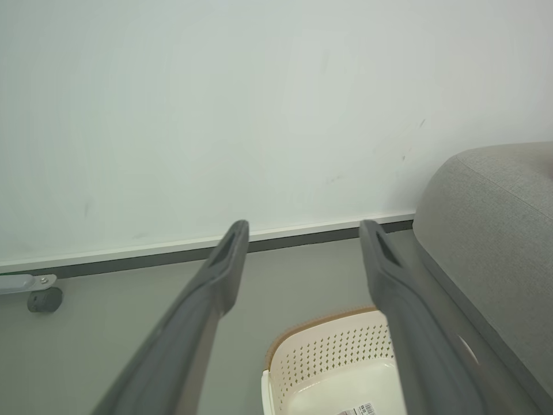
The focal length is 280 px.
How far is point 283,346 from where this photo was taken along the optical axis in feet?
1.373

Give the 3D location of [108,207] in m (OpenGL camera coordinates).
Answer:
(-0.367, 0.000, -0.639)

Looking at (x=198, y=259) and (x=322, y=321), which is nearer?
(x=322, y=321)

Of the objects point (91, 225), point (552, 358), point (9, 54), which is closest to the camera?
point (552, 358)

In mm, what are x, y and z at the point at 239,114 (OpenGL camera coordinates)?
(-72, 190, -584)

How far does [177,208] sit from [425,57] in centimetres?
64.8

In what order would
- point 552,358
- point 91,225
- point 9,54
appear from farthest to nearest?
point 91,225 > point 9,54 > point 552,358

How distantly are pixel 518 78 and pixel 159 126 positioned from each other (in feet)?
2.799

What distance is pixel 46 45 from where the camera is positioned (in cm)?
47.7

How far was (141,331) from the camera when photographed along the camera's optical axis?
1.928ft

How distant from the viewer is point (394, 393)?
452mm

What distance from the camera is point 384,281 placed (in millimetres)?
83

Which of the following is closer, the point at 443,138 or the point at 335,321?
the point at 335,321

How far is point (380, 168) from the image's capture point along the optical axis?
27.68 inches

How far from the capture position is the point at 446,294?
608 mm

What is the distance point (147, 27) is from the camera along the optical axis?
19.22 inches

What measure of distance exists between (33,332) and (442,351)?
78.9cm

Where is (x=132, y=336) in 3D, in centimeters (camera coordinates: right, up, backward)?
(-29.4, -26.6, -57.7)

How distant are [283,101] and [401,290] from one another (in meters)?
0.563

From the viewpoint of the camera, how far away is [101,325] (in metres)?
0.599

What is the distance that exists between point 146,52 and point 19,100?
0.786ft

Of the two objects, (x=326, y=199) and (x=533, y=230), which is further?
(x=326, y=199)

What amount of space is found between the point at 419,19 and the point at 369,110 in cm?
19.6
